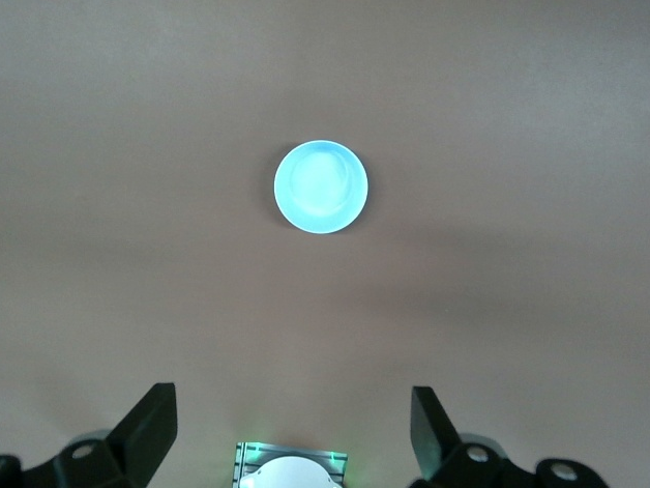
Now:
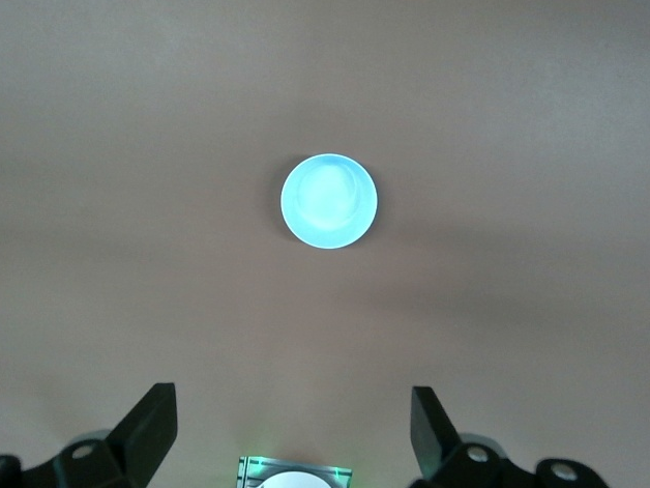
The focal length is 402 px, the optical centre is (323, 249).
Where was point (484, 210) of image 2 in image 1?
[473, 195]
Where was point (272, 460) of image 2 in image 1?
[269, 446]
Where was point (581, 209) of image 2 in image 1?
[566, 193]
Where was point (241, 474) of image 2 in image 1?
[238, 460]
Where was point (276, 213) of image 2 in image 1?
[270, 201]
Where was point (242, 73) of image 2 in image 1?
[235, 62]
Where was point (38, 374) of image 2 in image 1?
[37, 364]
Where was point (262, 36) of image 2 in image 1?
[254, 26]
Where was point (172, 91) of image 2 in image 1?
[166, 81]
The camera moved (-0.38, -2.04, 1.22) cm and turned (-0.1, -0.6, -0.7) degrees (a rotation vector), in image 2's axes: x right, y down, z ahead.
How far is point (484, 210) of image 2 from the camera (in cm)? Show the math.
In image 1: (473, 195)
Lens distortion: small
Without the rotation = (473, 195) rotated by (0.1, 0.6, 0.7) degrees = (479, 196)
Parallax in y = 196 − 210 = -14 px
Pixels from centre = 196 − 249 = -53 px
Depth = (focal length × move down − pixels from centre × move ahead) / parallax = (402 × (-2.04) − (-53) × 1.22) / (-14) = (-820.08 − (-64.66)) / (-14) = -755.42 / (-14) = 54.0 cm
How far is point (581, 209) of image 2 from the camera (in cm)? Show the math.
In image 1: (566, 193)
Lens distortion: small
Without the rotation = (566, 193) rotated by (0.1, 0.6, 0.7) degrees = (573, 195)
Parallax in y = 195 − 209 = -14 px
Pixels from centre = 195 − 249 = -54 px
Depth = (focal length × move down − pixels from centre × move ahead) / parallax = (402 × (-2.04) − (-54) × 1.22) / (-14) = (-820.08 − (-65.88)) / (-14) = -754.2 / (-14) = 53.9 cm
